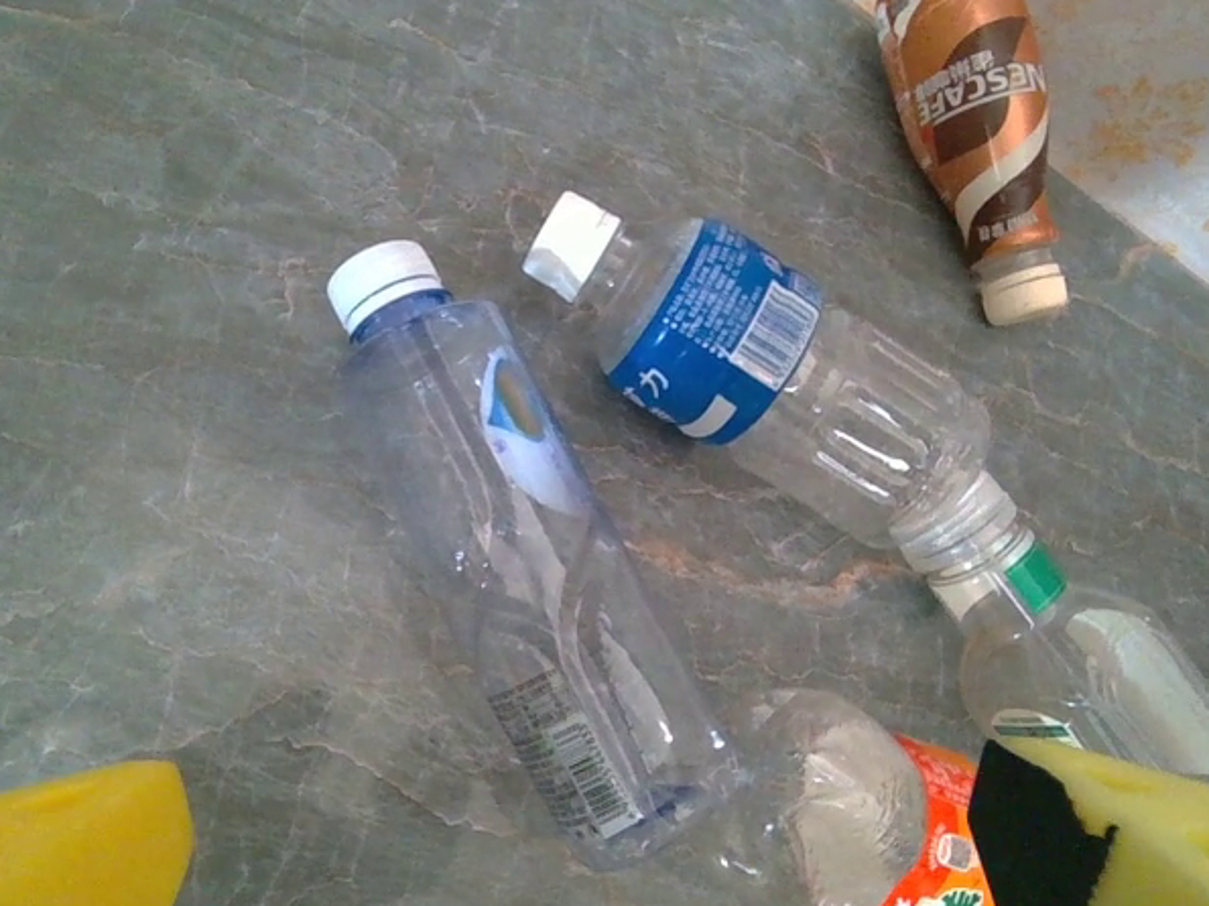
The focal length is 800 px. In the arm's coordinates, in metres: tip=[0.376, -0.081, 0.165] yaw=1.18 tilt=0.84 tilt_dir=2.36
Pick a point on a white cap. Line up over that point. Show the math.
White cap: at (580, 230)
Where the gripper would land: (381, 759)
Offset right in the picture ≈ 0.045 m
Offset up in the picture ≈ 0.156 m
Picture right, in the arm's axes = (cos(yaw), sin(yaw)) = (cos(1.18), sin(1.18)) = (0.381, 0.925)
Picture up, in the arm's axes = (-sin(yaw), cos(yaw)) = (-0.925, 0.381)
Move = offset right × picture right + offset up × picture up = 0.045 × (0.381, 0.925) + 0.156 × (-0.925, 0.381) = (-0.127, 0.101) m
New position = tip + move = (0.376, -0.081) + (-0.127, 0.101) = (0.249, 0.020) m
Distance to move = √((-0.127)² + 0.101²) = 0.162 m
Lined up already (within 0.02 m)? 0.162 ≥ 0.02, so no
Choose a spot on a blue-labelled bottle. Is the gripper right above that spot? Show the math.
Blue-labelled bottle: at (610, 728)
Where the gripper would land: (381, 759)
Offset right in the picture ≈ 0.049 m
Offset up in the picture ≈ 0.007 m
Picture right, in the arm's axes = (cos(yaw), sin(yaw)) = (cos(1.18), sin(1.18)) = (0.381, 0.925)
Picture up, in the arm's axes = (-sin(yaw), cos(yaw)) = (-0.925, 0.381)
Move = offset right × picture right + offset up × picture up = 0.049 × (0.381, 0.925) + 0.007 × (-0.925, 0.381) = (0.012, 0.048) m
New position = tip + move = (0.376, -0.081) + (0.012, 0.048) = (0.388, -0.033) m
Distance to move = √(0.012² + 0.048²) = 0.049 m
Lined up (within 0.02 m)? 0.049 ≥ 0.02, so no
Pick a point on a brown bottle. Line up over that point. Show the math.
Brown bottle: at (964, 59)
Where the gripper would land: (381, 759)
Offset right in the picture ≈ 0.218 m
Offset up in the picture ≈ 0.278 m
Picture right, in the arm's axes = (cos(yaw), sin(yaw)) = (cos(1.18), sin(1.18)) = (0.381, 0.925)
Picture up, in the arm's axes = (-sin(yaw), cos(yaw)) = (-0.925, 0.381)
Move = offset right × picture right + offset up × picture up = 0.218 × (0.381, 0.925) + 0.278 × (-0.925, 0.381) = (-0.174, 0.308) m
New position = tip + move = (0.376, -0.081) + (-0.174, 0.308) = (0.202, 0.227) m
Distance to move = √((-0.174)² + 0.308²) = 0.354 m
Lined up already (within 0.02 m)? 0.354 ≥ 0.02, so no
